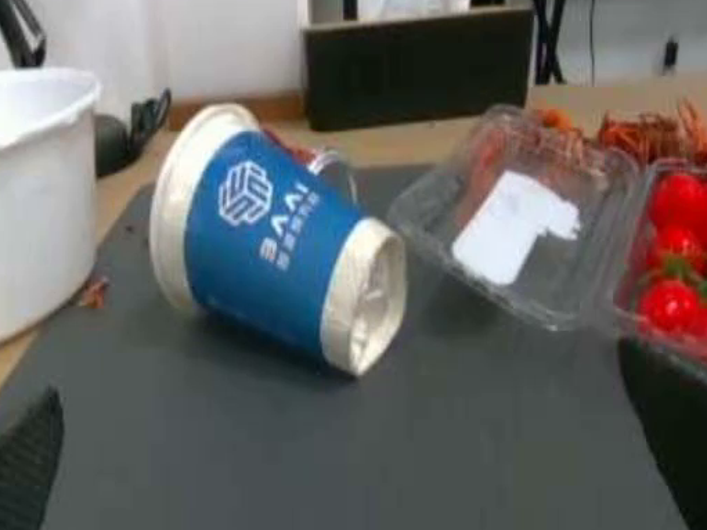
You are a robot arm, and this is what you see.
> How far does the camera sit from the blue cup seen at 278,235 in mm?
Approximately 318 mm.
> How far does the camera sit from the spot at 457,233 in mm?
Approximately 374 mm.
> How far does the camera sit from the spot at 527,294 in mm?
Approximately 342 mm.
